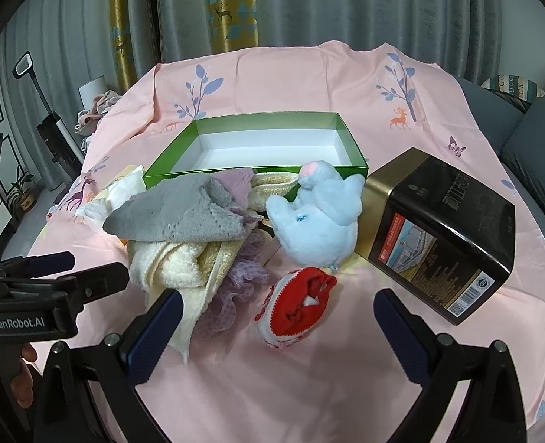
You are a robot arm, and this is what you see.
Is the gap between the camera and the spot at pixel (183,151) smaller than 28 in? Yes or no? Yes
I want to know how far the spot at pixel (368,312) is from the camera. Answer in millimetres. Depth: 180 mm.
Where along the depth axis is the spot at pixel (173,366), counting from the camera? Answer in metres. The depth is 0.152 m.
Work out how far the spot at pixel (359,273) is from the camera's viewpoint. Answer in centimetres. I'd estimate 21.3 cm.
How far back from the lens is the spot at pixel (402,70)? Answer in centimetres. 44.6 cm.
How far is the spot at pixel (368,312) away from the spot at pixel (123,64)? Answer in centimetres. I get 138.8 cm.
